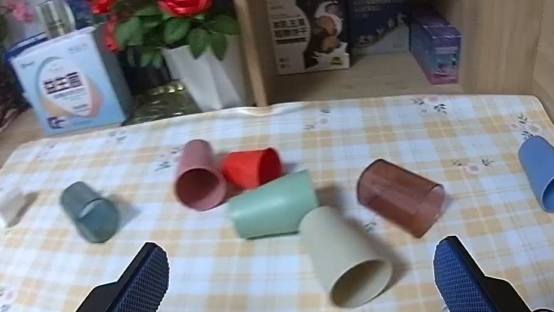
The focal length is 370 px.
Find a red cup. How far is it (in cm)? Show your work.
Location: (245, 170)
Opposite edges: (222, 172), (282, 166)
Size in pixels = √((282 − 222)² + (172 − 166)²) = 60 px
Actual size ≈ 8.5 cm
Depth = focal length × actual size ÷ size in pixels = 370 × 8.5 ÷ 60 = 52.4 cm
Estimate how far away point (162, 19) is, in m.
0.543
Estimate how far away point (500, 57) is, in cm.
60.4
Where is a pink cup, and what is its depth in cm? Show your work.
Location: (199, 183)
Opposite edges: (184, 149), (209, 208)
Size in pixels = √((209 − 184)² + (208 − 149)²) = 64 px
Actual size ≈ 9.4 cm
Depth = focal length × actual size ÷ size in pixels = 370 × 9.4 ÷ 64 = 54.3 cm
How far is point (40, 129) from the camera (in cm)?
88.8
